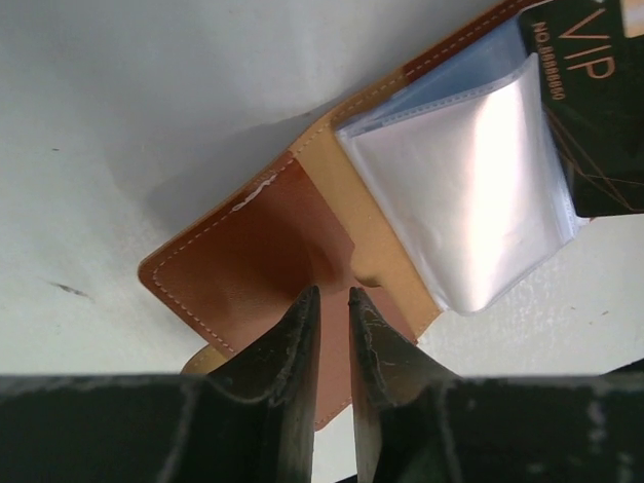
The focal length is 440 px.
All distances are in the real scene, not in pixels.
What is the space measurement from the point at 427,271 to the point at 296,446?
0.112m

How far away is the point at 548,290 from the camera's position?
0.207 meters

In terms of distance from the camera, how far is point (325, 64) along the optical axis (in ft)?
0.431

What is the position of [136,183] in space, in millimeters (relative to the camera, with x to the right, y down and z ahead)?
(-57, -18, 136)

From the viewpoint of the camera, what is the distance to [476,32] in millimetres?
132

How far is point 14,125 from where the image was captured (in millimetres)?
121

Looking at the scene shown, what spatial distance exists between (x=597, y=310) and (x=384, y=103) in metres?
0.175

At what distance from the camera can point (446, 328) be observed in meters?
0.203

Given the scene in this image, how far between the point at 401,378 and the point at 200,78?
0.099m

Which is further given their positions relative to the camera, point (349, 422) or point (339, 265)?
point (349, 422)

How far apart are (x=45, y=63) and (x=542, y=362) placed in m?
0.253

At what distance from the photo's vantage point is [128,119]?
12.7 cm

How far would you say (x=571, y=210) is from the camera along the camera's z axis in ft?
0.538

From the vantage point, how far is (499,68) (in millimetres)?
127

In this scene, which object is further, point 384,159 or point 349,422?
point 349,422

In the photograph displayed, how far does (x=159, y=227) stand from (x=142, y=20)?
61 mm

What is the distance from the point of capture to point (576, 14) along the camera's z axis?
0.363 feet

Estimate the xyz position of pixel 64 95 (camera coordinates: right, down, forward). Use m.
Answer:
(-0.069, -0.039, 0.120)

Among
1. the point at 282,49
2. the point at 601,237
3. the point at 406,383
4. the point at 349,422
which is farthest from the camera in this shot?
the point at 349,422

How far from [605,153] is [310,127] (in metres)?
0.093

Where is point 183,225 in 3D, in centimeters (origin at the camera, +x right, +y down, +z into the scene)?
(-4.5, -0.5, 14.7)

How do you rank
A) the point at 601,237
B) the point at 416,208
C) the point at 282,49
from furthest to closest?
the point at 601,237, the point at 416,208, the point at 282,49
